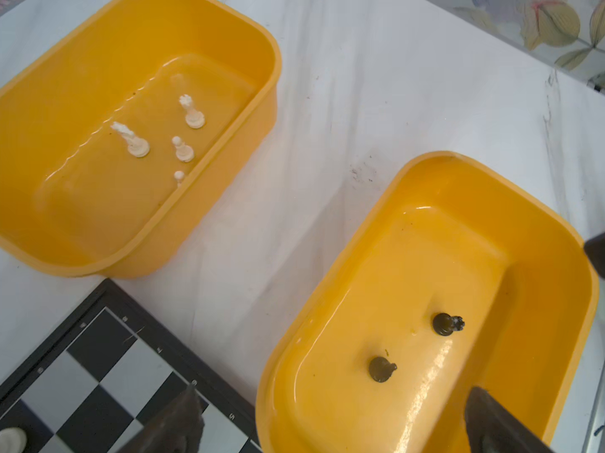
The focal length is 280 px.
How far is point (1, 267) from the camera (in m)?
0.238
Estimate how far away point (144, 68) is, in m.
0.287
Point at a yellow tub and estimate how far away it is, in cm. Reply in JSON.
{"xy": [460, 247], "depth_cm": 27.0}
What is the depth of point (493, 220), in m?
0.253
